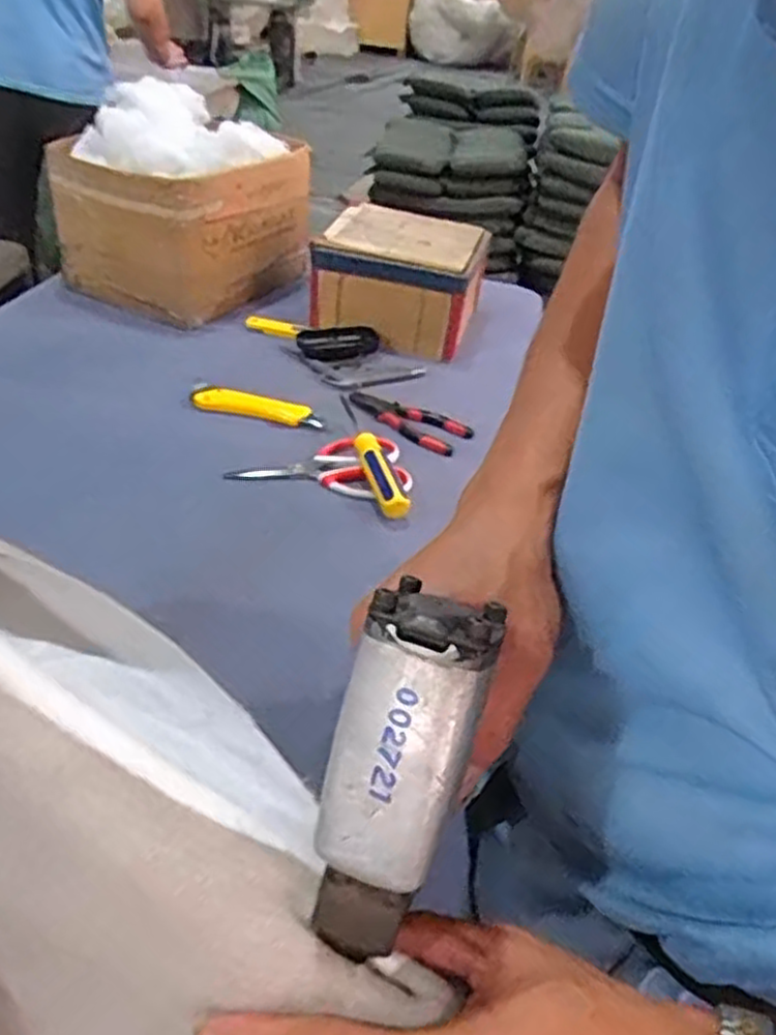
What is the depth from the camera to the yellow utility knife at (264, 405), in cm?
91.3
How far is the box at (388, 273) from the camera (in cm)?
112.5
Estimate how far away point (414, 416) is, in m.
0.920
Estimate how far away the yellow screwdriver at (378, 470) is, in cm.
83.1
